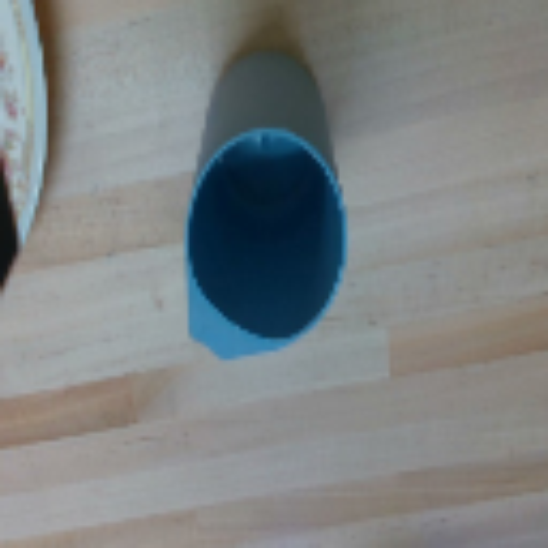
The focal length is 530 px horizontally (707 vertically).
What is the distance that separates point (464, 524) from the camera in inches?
18.11

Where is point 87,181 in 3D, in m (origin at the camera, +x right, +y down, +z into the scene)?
(-0.122, -0.044, 0.347)

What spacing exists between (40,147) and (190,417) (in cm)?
18.7

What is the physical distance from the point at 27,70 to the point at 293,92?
0.159 metres

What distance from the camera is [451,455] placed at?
43.2 cm

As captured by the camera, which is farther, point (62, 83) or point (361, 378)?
point (361, 378)

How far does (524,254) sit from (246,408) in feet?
0.718

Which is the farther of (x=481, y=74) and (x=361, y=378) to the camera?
(x=361, y=378)

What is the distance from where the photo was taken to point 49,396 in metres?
0.411

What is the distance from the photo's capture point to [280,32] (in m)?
0.313

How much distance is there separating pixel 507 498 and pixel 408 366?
5.49 inches

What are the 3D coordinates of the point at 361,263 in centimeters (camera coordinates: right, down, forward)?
(6.1, -0.5, 36.9)

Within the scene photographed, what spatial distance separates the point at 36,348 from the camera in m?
0.395

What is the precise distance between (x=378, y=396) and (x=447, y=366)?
0.054m

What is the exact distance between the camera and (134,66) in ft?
1.050

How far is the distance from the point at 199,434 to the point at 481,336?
0.224 meters

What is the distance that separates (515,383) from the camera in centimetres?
40.6

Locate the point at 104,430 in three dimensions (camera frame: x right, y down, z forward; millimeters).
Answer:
(-135, 94, 423)

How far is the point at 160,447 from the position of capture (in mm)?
430

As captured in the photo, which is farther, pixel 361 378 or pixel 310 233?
pixel 361 378

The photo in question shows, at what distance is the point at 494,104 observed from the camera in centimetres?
32.9
